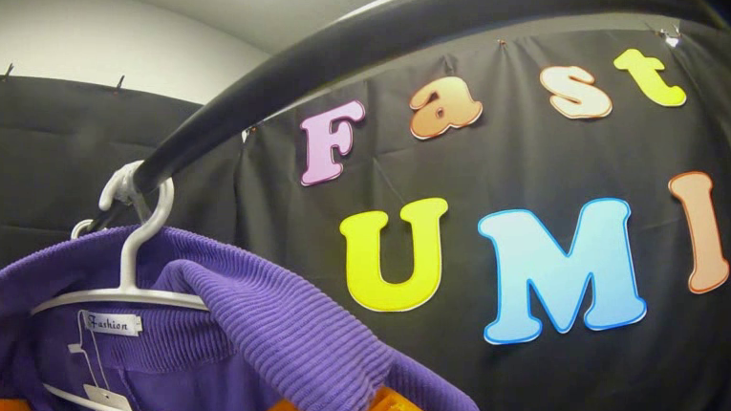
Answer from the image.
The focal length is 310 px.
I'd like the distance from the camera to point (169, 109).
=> About 137.1 centimetres from the camera.
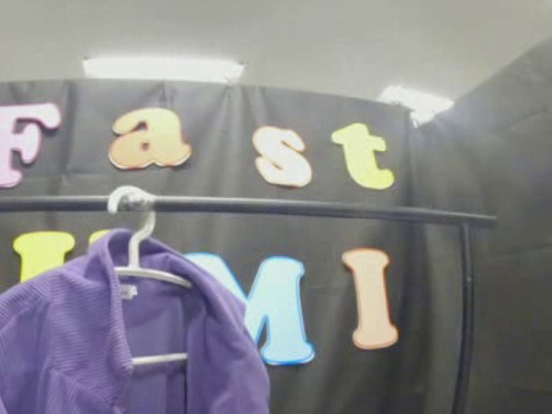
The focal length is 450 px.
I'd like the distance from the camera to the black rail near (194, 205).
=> About 49.0 centimetres from the camera.
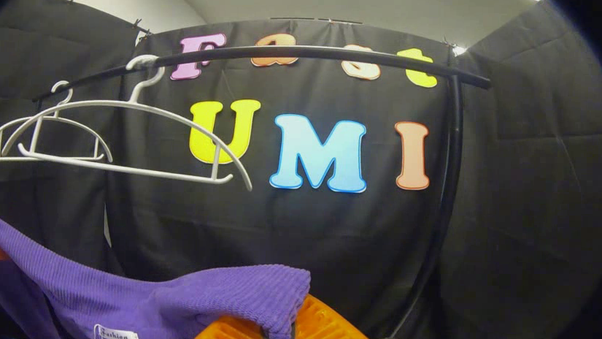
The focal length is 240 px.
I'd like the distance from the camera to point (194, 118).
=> About 90.2 centimetres from the camera.
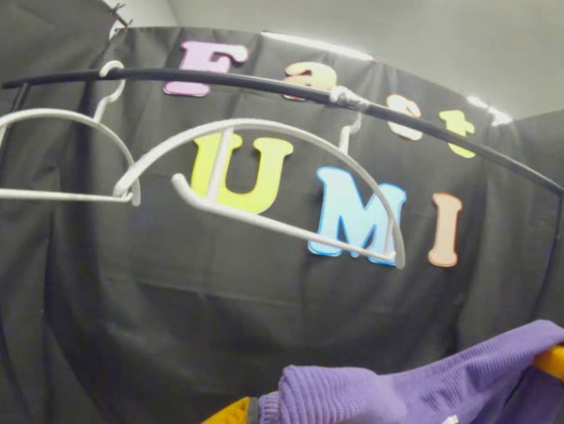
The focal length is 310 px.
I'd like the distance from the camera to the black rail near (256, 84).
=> About 32.9 centimetres from the camera.
